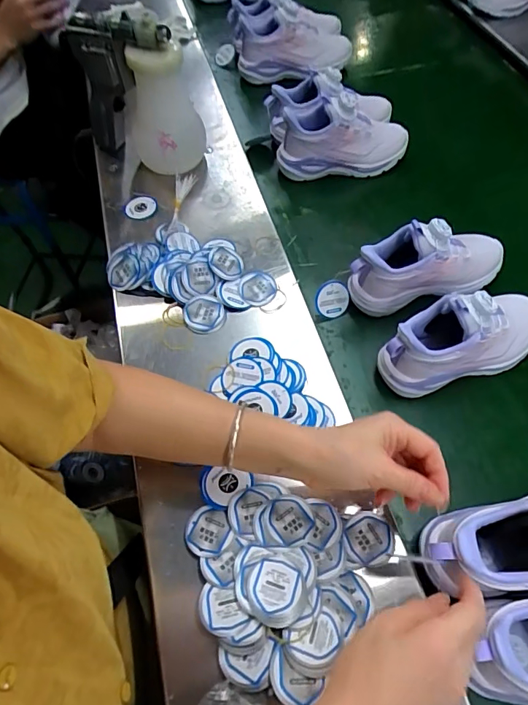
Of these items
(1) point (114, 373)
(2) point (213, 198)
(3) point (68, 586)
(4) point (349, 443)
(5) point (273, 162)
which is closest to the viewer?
(3) point (68, 586)

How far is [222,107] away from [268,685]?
2.509 ft

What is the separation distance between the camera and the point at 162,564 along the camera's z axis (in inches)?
26.27

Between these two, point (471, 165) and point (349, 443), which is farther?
point (471, 165)

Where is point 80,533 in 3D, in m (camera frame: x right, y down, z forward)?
(-0.134, 0.133, 0.329)

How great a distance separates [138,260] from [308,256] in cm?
23.2

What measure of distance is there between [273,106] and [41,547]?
647 millimetres

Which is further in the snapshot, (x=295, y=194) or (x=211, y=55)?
(x=211, y=55)

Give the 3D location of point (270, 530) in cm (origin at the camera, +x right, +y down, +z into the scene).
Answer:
(0.6, 16.5, 41.6)

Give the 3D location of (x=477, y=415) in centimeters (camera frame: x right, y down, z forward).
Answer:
(23.9, 7.1, 50.2)

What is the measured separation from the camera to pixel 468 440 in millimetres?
495

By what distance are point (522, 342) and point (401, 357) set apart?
157mm

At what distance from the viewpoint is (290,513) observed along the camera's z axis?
427mm

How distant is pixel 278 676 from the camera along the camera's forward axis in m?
0.36

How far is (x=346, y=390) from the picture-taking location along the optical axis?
21.01 inches

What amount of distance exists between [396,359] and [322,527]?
19.3cm

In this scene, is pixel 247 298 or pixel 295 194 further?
pixel 295 194

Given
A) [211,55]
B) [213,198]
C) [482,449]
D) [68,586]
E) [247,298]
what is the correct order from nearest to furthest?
[68,586]
[482,449]
[247,298]
[213,198]
[211,55]

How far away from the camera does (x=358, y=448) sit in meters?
0.35

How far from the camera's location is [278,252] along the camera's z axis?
59.7 cm

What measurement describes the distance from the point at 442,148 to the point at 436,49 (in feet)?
1.15

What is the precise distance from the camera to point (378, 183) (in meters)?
0.71

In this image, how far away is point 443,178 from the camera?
71.3 cm
